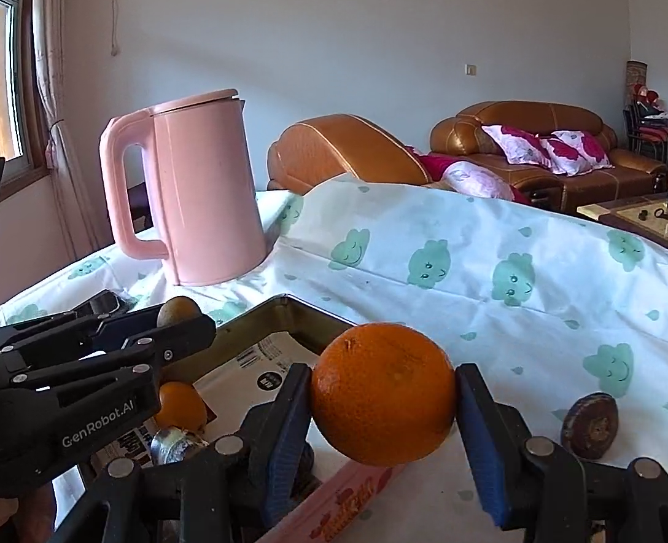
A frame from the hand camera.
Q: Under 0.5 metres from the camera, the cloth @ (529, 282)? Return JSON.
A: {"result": true}
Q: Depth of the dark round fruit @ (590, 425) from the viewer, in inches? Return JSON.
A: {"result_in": 7}
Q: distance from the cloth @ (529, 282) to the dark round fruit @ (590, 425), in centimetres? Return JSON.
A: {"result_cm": 18}
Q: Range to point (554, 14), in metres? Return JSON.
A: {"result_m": 2.43}
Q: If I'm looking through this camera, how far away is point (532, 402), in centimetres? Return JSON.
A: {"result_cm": 22}
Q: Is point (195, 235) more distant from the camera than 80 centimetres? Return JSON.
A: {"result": false}
